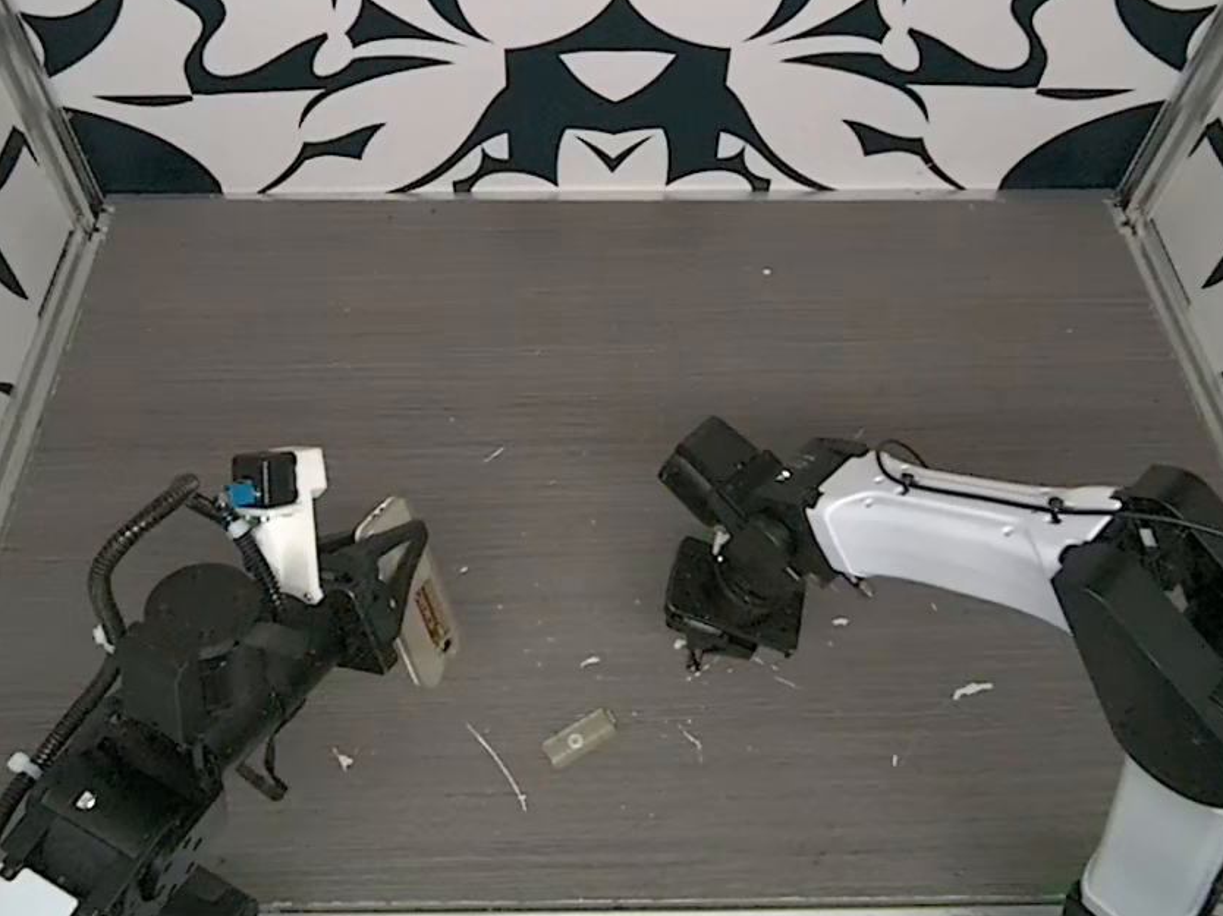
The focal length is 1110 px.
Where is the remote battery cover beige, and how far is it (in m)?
(597, 727), 0.866 m
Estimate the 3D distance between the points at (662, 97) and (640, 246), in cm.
16.5
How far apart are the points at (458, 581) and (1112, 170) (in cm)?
87.0
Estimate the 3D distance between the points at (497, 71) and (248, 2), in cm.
25.2
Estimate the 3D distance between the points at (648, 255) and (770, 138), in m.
0.18
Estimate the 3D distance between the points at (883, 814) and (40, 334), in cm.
93.9
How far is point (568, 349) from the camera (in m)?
1.10
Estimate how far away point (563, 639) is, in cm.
91.7
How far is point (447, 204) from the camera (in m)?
1.24
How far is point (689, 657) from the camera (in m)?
0.90
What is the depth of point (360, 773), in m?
0.85
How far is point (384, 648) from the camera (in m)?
0.66
